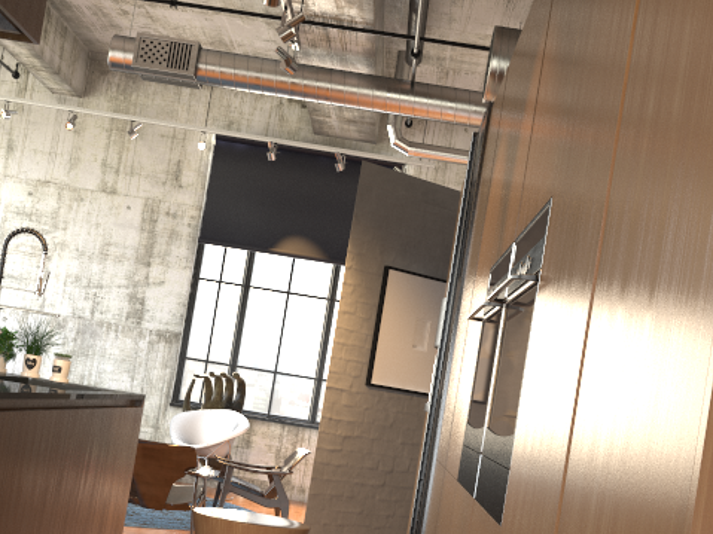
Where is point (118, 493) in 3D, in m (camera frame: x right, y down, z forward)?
(-1.27, 1.20, 6.97)

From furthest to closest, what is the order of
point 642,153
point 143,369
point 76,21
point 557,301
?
point 143,369 → point 76,21 → point 557,301 → point 642,153

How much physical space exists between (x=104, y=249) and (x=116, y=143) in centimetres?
137

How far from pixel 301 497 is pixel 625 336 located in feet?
49.4

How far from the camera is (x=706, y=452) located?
4.34 feet

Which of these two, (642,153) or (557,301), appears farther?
(557,301)

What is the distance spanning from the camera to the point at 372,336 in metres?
9.69

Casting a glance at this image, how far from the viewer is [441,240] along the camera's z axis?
398 inches

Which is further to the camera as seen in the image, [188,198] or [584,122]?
[188,198]

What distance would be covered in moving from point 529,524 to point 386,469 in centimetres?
731

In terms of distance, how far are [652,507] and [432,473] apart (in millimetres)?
5155

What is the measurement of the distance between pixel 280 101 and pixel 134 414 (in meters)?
10.4

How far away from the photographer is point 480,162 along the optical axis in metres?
6.76

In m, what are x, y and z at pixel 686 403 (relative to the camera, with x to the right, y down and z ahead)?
(0.36, 0.15, 1.43)

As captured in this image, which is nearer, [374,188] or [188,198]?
[374,188]

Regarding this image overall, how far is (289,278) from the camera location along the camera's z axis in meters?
17.0

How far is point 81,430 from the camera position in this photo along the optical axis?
5863 mm

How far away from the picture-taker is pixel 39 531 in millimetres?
5371

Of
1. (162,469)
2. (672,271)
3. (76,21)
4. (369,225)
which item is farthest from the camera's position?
(76,21)

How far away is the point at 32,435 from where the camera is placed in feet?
16.5

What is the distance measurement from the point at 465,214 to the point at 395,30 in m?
6.77

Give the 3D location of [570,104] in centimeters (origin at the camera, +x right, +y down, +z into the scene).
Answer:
(50, -38, 309)

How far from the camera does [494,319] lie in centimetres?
436
